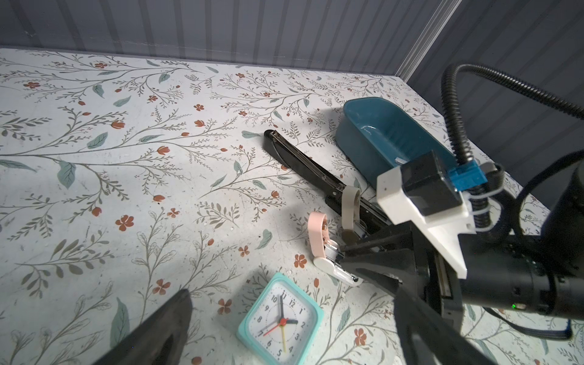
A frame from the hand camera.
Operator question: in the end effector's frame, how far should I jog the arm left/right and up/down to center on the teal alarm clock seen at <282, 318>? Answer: left: 1 centimeter, down: 10 centimeters
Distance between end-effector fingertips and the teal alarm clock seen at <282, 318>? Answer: about 11 centimeters
